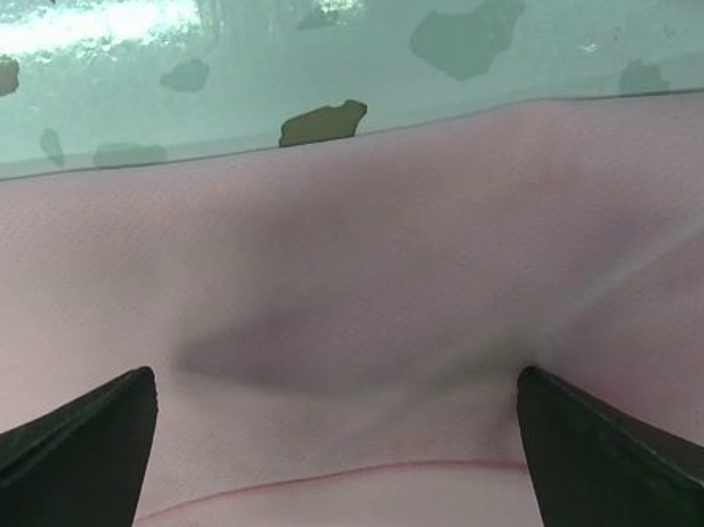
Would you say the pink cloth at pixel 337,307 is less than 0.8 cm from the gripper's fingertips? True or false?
false
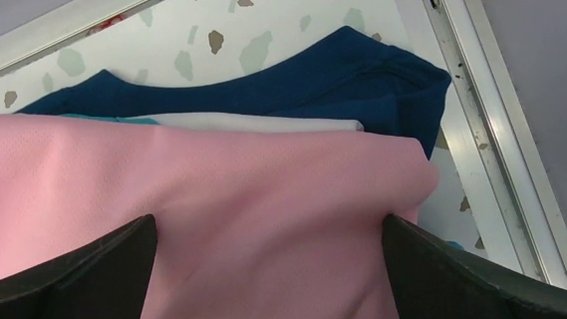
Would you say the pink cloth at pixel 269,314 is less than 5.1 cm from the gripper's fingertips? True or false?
true
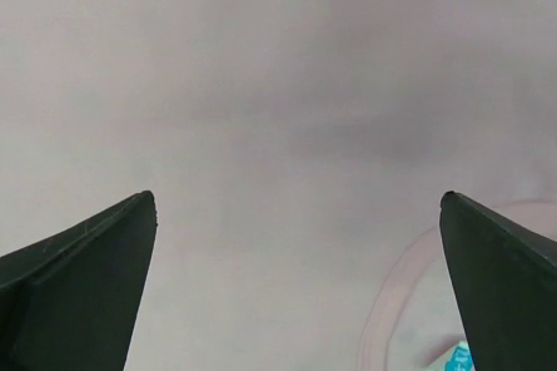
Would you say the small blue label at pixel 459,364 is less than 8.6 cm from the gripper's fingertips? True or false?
false
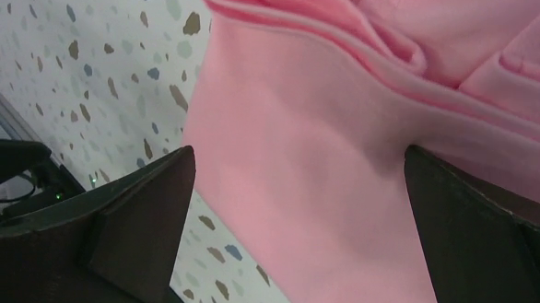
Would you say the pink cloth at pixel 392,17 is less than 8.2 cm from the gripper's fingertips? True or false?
true
